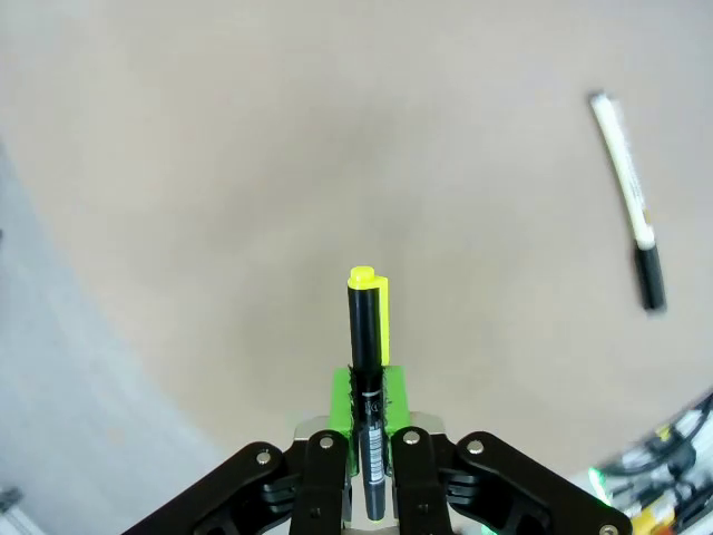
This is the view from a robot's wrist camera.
nearer the camera, the surface at <492, 245> or the surface at <403, 465>: The surface at <403, 465>.
farther object (the surface at <437, 412> | the surface at <419, 240>): The surface at <437, 412>.
depth at the surface at <358, 161>: 0.19 m.
distance between the surface at <358, 161> and the surface at <419, 240>: 0.05 m.
line length the surface at <492, 245> to the surface at <437, 412>: 0.11 m.
the surface at <420, 153> camera range: 0.19 m.
range to the surface at <469, 89>: 0.17 m.
